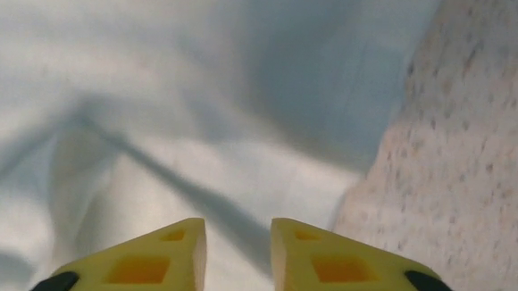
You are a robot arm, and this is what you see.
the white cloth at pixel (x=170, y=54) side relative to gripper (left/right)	left
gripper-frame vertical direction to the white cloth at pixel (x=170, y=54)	up
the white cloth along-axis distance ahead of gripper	4.1 centimeters
